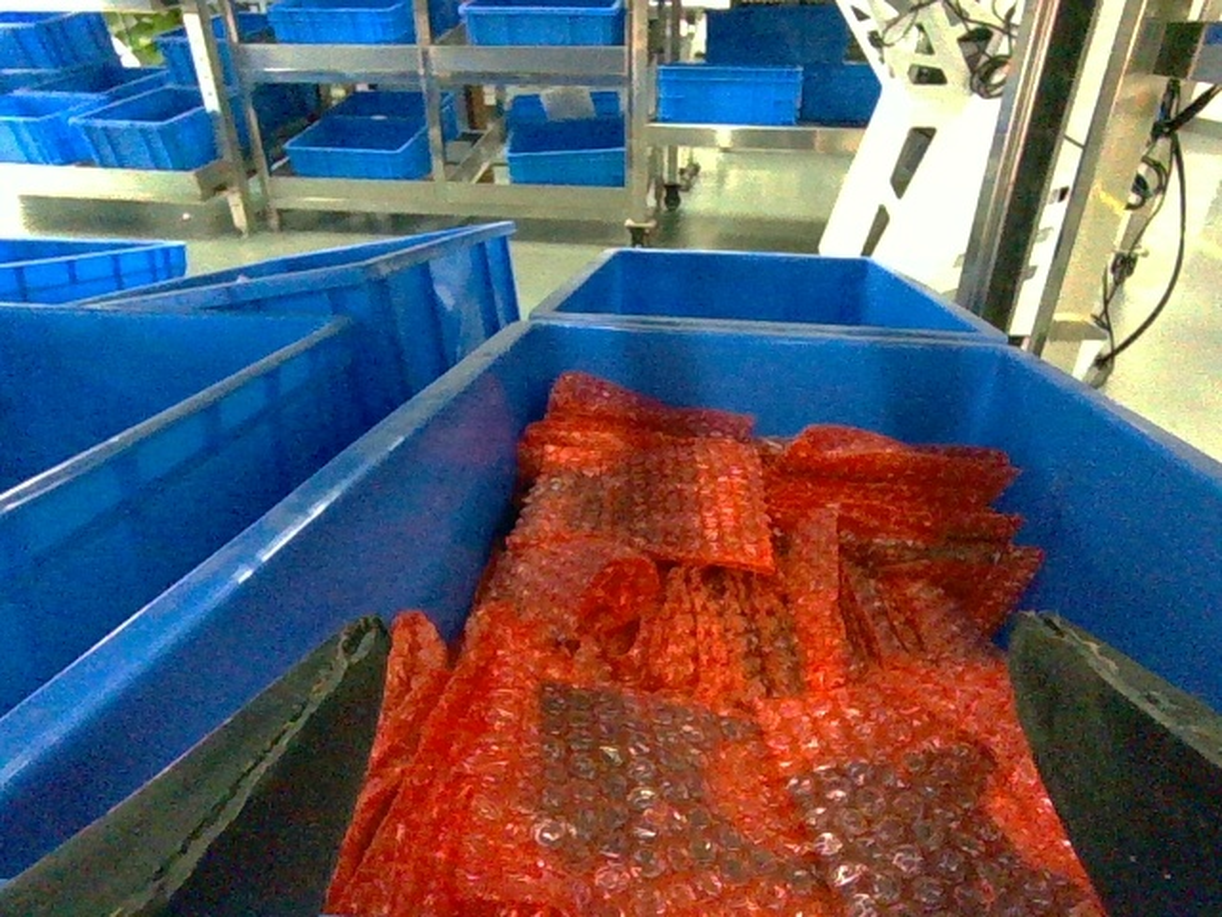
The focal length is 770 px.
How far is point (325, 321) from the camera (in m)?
0.575
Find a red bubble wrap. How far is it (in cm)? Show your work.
Position in the image: (579, 396)
Endpoints: (552, 393), (752, 421)
Size in pixels = √((752 − 552)² + (421 − 393)²) = 202 px
Physical size ≈ 14.0 cm
Depth = focal length × physical size / size in pixels = 770 × 14.0 / 202 = 53.4 cm
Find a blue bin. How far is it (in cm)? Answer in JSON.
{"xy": [52, 272], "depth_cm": 88.6}
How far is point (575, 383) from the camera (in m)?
0.529
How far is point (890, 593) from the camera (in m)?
0.426
